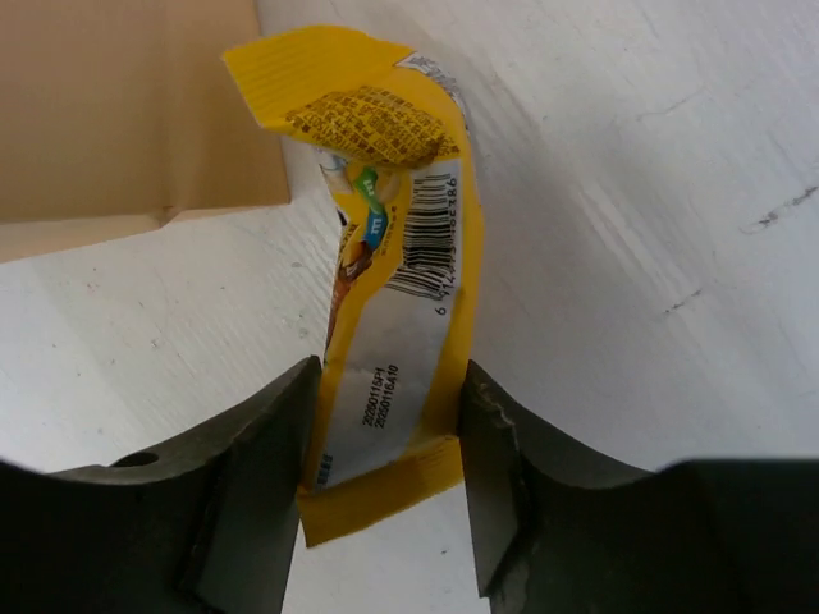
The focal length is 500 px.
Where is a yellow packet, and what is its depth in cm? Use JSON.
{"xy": [379, 109], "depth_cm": 9.9}
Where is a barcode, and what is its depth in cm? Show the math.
Location: (425, 274)
Opposite edges: (416, 294), (449, 173)
Apparent size = √((449 - 416)² + (294 - 173)²) = 125 px
True size ≈ 2.6 cm
Distance = focal length · true size / apparent size = 500 · 2.6 / 125 = 10.4 cm
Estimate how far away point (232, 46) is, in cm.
12.3
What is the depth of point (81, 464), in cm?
19.9
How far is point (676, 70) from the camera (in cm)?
12.5
